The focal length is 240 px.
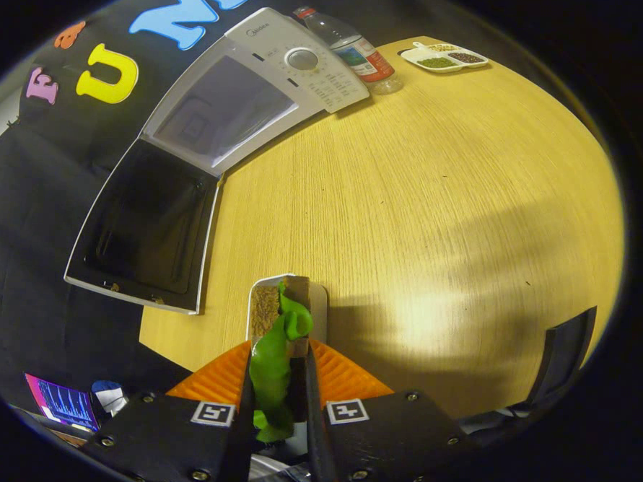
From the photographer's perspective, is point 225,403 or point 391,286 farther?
point 391,286

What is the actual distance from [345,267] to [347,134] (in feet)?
0.727

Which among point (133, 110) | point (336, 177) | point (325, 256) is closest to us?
point (325, 256)

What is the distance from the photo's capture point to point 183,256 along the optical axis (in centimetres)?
35.9

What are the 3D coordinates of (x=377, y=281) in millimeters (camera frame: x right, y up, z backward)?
(55, -44, -219)

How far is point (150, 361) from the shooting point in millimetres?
790

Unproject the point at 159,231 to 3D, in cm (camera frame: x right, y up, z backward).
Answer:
(-26.9, 2.1, -32.9)

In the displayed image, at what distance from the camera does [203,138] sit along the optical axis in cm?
39.4

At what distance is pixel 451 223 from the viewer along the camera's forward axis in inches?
7.66

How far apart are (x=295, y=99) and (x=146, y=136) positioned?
0.305 m

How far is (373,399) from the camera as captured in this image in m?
0.067

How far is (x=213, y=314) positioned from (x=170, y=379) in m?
1.050

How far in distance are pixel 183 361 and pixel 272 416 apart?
1.362 feet

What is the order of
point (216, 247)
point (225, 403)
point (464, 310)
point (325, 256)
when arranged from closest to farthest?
1. point (225, 403)
2. point (464, 310)
3. point (325, 256)
4. point (216, 247)

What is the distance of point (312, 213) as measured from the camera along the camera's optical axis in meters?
0.298

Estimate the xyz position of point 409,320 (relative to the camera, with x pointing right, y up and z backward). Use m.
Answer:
(0.080, -0.078, -0.187)

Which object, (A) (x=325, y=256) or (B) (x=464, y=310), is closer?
(B) (x=464, y=310)

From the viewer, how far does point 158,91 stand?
478 millimetres

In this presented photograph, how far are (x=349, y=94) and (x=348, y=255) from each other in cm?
27.6

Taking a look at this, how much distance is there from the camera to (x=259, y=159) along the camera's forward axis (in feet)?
1.425

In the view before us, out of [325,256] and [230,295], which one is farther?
[230,295]

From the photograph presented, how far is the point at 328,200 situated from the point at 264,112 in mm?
244

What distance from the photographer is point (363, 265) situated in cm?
23.4
